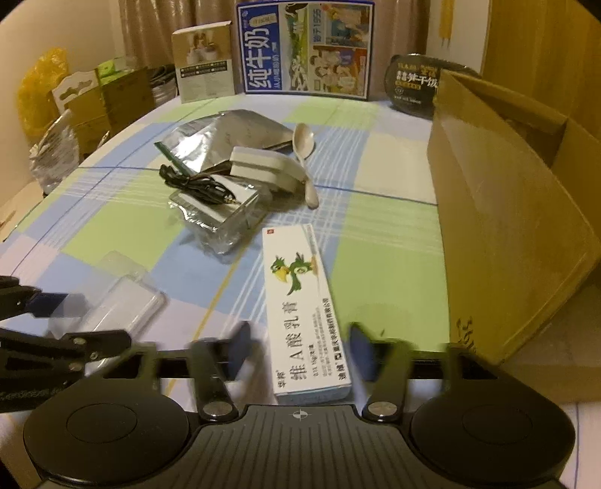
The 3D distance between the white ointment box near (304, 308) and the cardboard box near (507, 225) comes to 0.11 metres.
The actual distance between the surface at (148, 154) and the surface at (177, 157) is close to 0.18 metres.
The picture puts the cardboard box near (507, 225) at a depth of 0.11 metres.
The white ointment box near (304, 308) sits 0.14 metres from the camera.
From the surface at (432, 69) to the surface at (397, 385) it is 0.55 metres.
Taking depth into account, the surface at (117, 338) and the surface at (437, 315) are 0.22 metres apart.
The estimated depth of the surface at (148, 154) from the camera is 0.38 metres.
